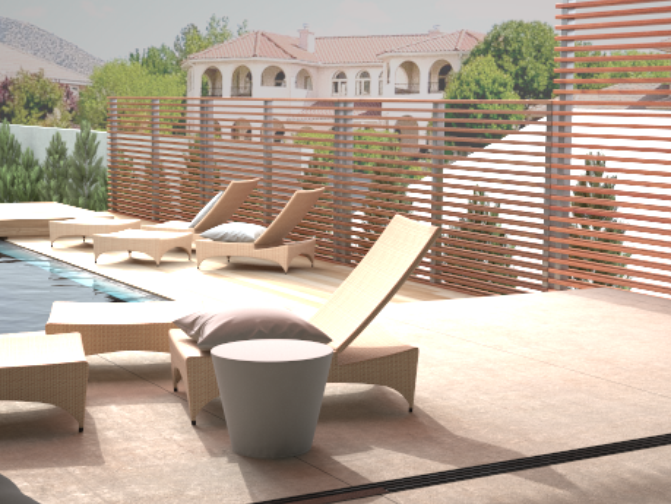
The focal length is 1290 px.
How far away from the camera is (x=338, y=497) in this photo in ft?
14.5

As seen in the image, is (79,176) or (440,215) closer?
(440,215)

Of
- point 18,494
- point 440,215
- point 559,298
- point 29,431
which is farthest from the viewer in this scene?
point 440,215

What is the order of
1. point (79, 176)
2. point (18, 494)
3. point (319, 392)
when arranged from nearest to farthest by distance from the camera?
point (18, 494), point (319, 392), point (79, 176)

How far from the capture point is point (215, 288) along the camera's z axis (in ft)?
38.8

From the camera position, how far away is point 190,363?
5.50 metres

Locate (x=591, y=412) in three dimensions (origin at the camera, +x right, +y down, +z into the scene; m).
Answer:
(1.15, 0.72, 5.73)

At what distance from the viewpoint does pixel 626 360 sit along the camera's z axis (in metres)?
6.95

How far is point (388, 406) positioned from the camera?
5.87 metres

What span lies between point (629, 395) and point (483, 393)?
70 cm

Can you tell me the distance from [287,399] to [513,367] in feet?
6.97

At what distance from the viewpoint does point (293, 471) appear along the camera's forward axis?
4840 millimetres

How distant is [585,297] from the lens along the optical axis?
9.32 meters

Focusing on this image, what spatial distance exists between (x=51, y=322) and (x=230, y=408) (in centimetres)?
168

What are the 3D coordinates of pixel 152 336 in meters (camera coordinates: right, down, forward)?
(-0.88, 0.41, 6.41)

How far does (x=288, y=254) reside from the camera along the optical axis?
12.9 metres

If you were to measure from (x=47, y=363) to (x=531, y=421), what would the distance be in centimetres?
204

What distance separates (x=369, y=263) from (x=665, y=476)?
2.05 m

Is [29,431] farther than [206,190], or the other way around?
[206,190]

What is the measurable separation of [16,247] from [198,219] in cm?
217

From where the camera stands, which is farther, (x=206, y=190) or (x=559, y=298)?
(x=206, y=190)

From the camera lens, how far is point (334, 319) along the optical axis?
606 cm

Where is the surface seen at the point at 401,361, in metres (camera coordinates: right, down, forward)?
(0.29, 0.48, 5.71)
